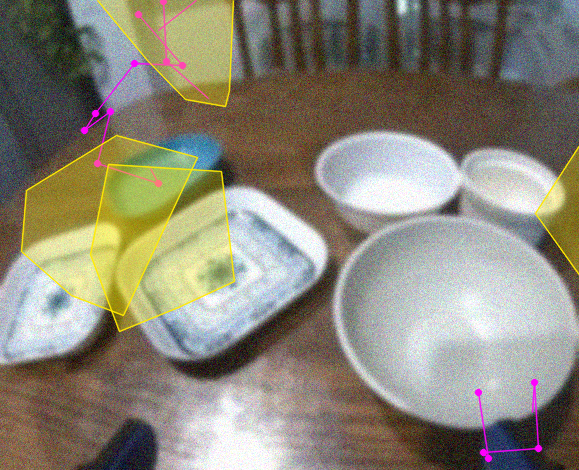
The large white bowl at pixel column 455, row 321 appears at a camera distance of 0.237 m.
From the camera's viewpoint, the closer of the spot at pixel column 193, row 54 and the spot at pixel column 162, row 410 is the spot at pixel column 162, row 410.
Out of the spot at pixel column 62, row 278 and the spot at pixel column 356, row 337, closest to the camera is the spot at pixel column 356, row 337.
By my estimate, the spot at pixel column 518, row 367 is 0.193 m from the camera.
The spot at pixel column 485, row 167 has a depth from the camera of 0.288 m.
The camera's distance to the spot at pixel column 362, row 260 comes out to 0.228 m.
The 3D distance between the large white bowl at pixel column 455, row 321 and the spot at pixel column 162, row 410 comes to 0.205 m.
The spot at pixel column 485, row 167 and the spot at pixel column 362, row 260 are 0.149 m apart.
